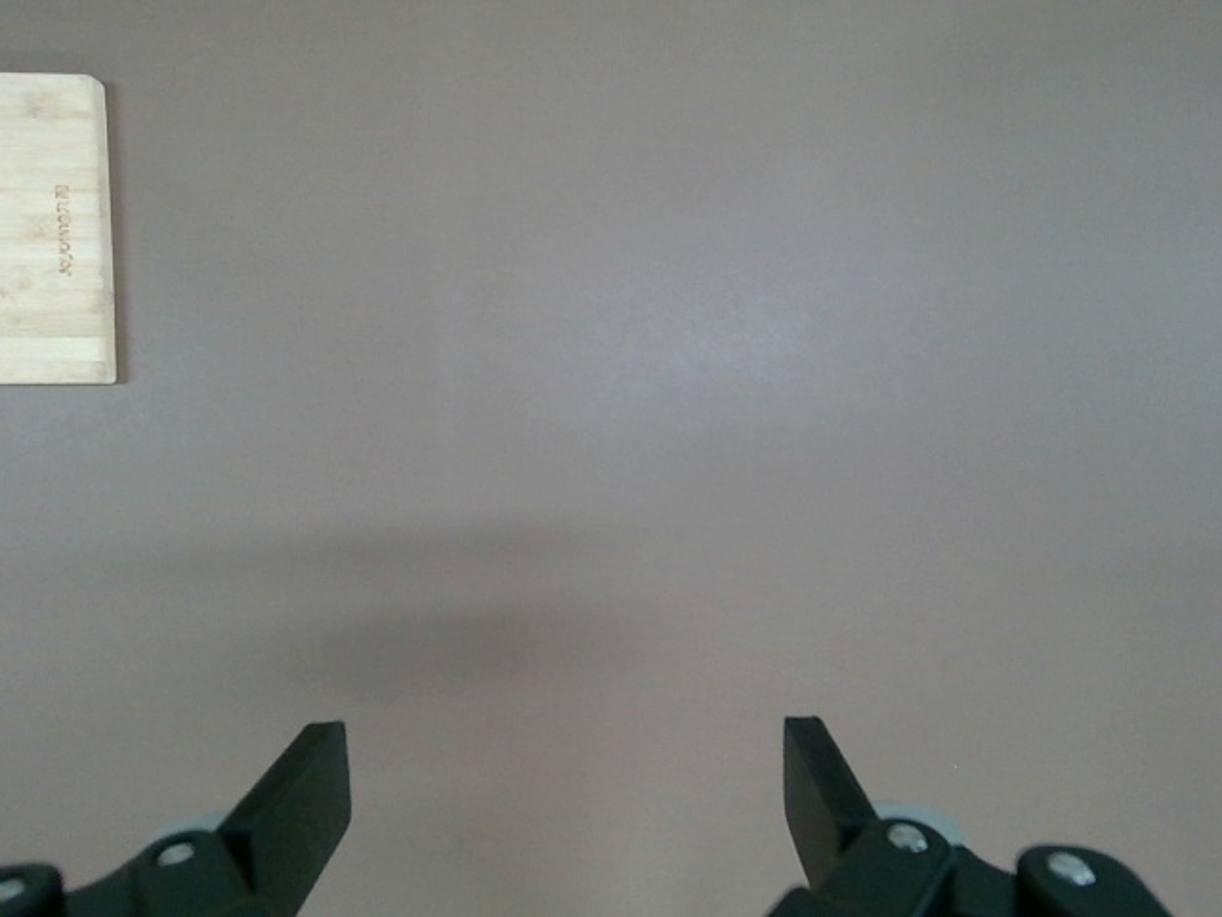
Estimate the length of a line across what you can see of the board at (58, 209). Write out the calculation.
Actual size ~ 24.2 cm
Endpoints: (58, 75), (58, 383)
Size in the image = 383 - 75 = 308 px
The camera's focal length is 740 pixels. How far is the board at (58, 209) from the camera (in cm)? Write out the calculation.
Distance = focal length * actual size / size in the image = 740 * 24.2 / 308 = 58.1 cm
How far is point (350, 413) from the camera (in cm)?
61.0
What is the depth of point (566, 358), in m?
0.612
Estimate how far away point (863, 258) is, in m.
0.613
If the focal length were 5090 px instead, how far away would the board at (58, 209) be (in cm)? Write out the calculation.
Distance = focal length * actual size / size in the image = 5090 * 24.2 / 308 = 399.9 cm
